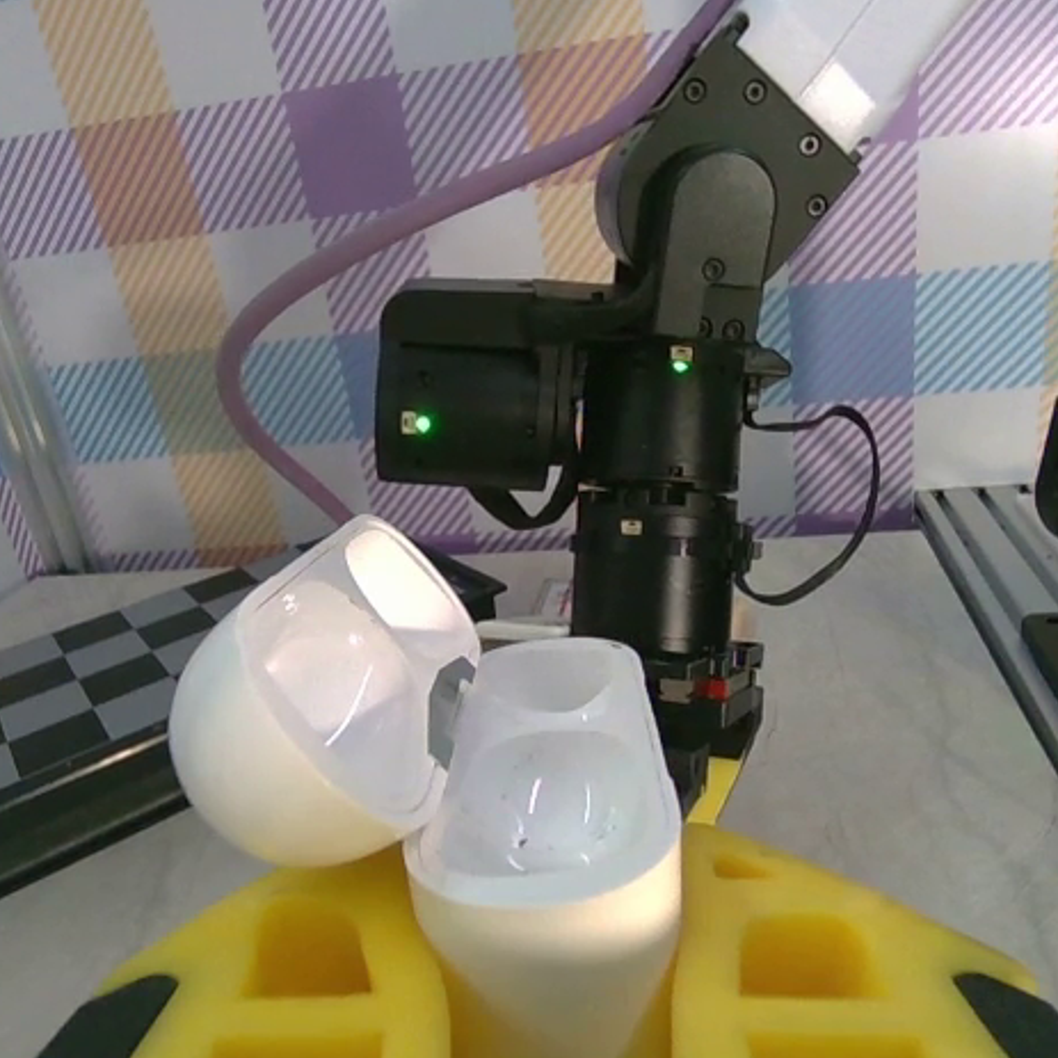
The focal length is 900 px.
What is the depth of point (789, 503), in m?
0.709
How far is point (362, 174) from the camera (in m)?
0.666
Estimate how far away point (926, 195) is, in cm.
60.9
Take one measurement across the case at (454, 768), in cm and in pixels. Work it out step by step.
Actual span ≈ 4.2 cm
Edges: (257, 590), (671, 963)
Span in the image = √((671 − 257)² + (963 − 590)²) = 557 px
